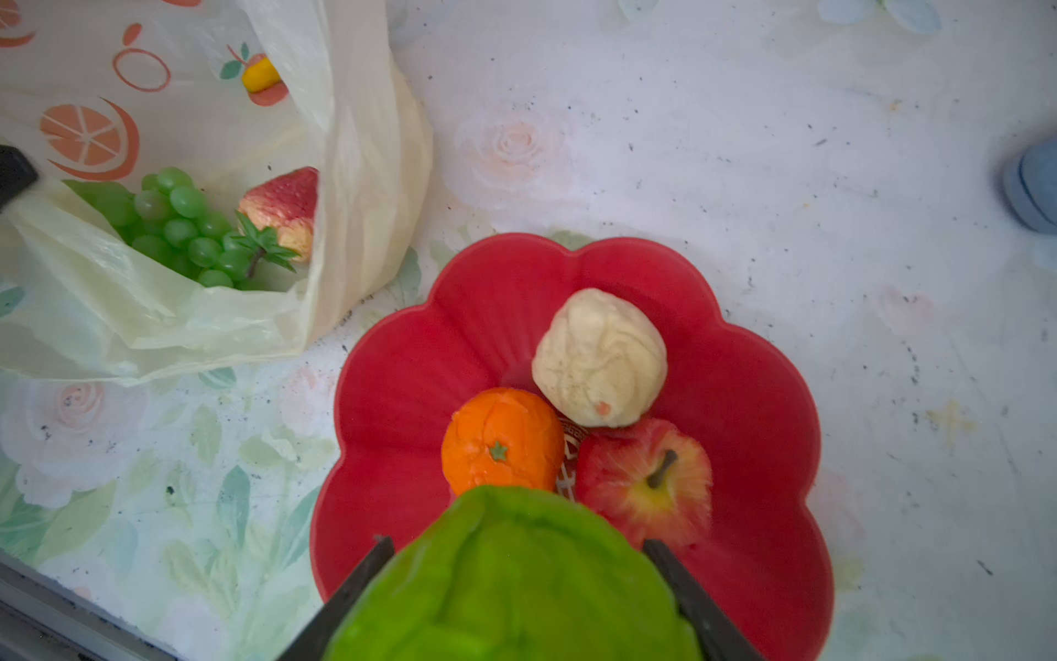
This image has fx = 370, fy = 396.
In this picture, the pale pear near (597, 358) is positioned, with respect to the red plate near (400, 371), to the right.
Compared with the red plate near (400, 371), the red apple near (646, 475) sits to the right in the photo.
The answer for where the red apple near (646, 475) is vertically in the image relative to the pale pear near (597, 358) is down.
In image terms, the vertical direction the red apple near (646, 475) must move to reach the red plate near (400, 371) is up.
